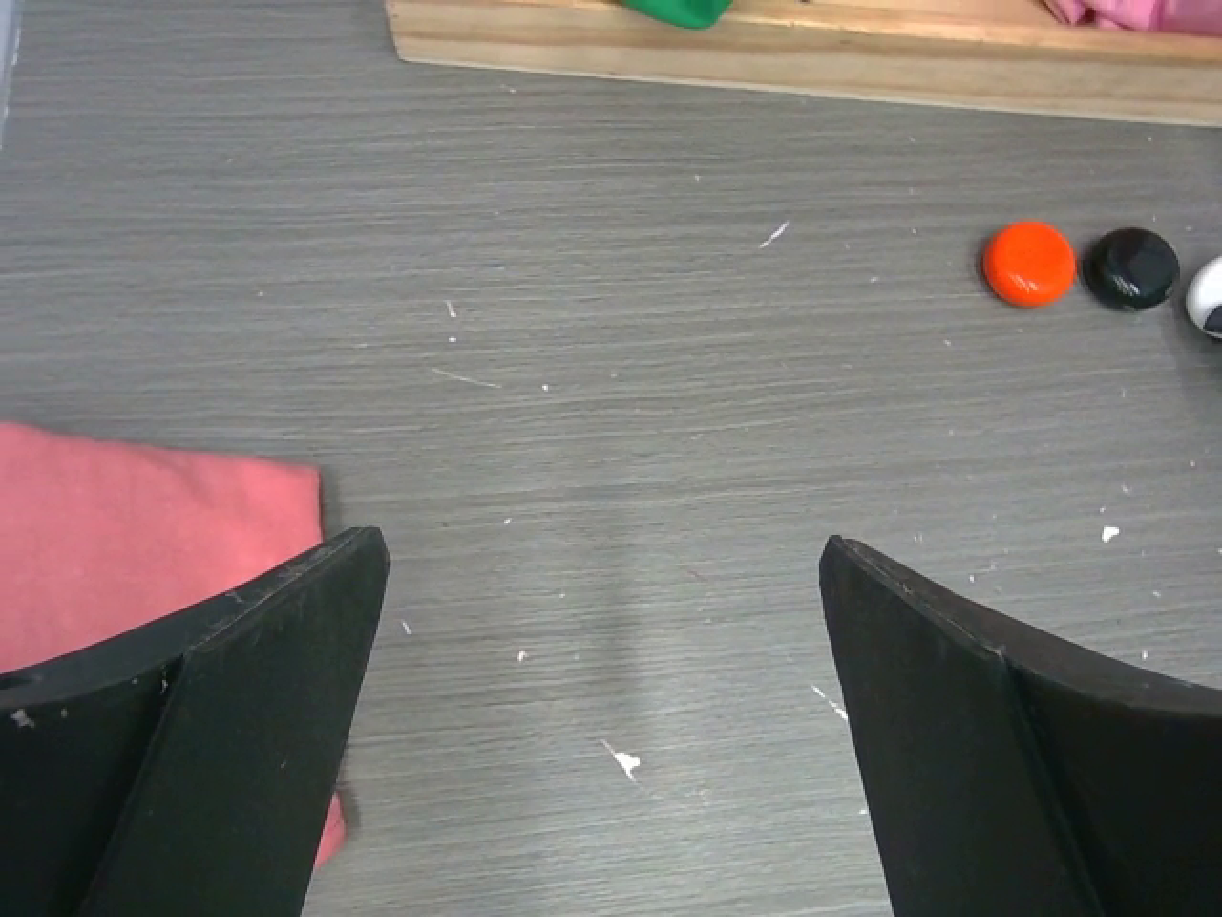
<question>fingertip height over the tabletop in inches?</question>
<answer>8.7 in</answer>
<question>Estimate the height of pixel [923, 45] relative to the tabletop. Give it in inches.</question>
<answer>1.7 in</answer>
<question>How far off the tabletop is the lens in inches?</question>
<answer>14.6 in</answer>
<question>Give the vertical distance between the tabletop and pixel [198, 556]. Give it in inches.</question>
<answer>1.1 in</answer>
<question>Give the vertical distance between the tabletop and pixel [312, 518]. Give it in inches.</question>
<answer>0.8 in</answer>
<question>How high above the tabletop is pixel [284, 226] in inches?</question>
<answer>0.0 in</answer>
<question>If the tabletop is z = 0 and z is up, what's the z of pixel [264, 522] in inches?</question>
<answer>0.9 in</answer>
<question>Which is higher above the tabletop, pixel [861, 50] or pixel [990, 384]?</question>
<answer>pixel [861, 50]</answer>
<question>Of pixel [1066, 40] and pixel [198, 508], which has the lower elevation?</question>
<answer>pixel [198, 508]</answer>
